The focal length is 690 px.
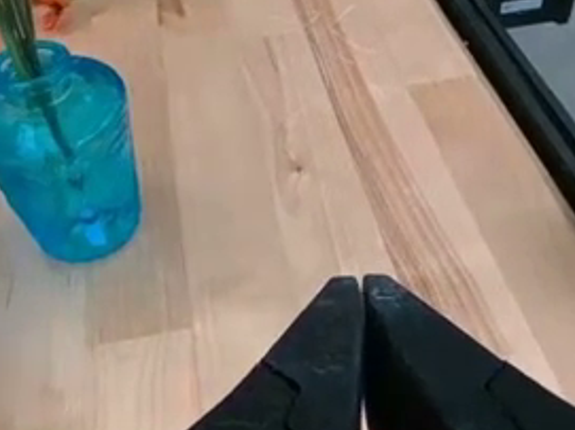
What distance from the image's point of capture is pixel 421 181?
0.362 meters

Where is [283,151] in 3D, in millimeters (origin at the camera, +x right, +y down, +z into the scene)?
(-3, -36, 382)

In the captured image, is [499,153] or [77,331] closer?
[77,331]

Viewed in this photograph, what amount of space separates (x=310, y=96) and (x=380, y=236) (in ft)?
0.379

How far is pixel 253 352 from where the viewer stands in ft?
0.977

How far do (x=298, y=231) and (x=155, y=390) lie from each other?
10.4 cm

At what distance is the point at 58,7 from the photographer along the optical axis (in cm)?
48.0

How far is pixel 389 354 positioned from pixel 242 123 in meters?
0.327

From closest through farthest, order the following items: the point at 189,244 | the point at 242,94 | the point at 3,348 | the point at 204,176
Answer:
the point at 3,348 → the point at 189,244 → the point at 204,176 → the point at 242,94

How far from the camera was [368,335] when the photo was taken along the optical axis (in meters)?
0.088

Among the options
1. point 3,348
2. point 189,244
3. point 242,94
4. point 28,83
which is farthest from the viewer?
point 242,94

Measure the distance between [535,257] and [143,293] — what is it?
0.607 ft

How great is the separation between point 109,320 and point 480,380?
0.264 m

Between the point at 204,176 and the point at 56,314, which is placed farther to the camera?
the point at 204,176

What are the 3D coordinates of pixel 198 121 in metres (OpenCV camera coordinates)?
(-0.053, -0.055, 0.402)

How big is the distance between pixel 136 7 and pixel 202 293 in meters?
0.262

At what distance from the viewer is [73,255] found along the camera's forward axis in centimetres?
33.0

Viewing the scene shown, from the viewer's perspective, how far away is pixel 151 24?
1.554 feet

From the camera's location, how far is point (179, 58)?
446 mm

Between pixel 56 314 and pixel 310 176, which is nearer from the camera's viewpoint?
pixel 56 314

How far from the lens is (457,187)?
357mm

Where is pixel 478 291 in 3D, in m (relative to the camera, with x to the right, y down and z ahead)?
(0.086, 0.034, 0.314)

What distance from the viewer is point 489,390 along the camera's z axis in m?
0.068
